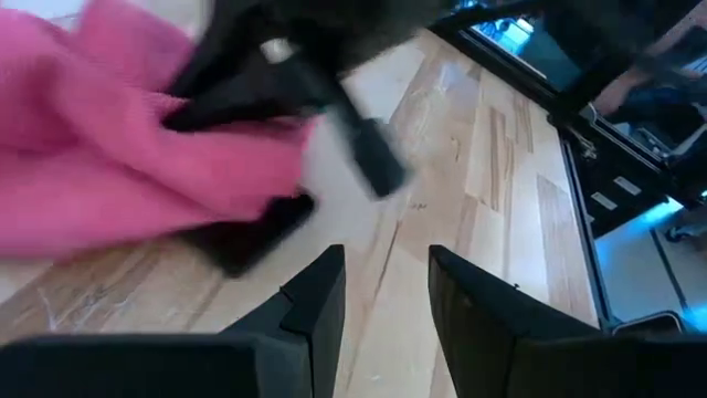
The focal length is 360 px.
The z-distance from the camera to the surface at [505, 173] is 37.5 cm.
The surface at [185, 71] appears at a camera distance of 17.1 cm.
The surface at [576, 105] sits 56.7 cm from the camera.
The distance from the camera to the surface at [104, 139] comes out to 13.7 cm.
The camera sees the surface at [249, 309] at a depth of 17.0 cm.
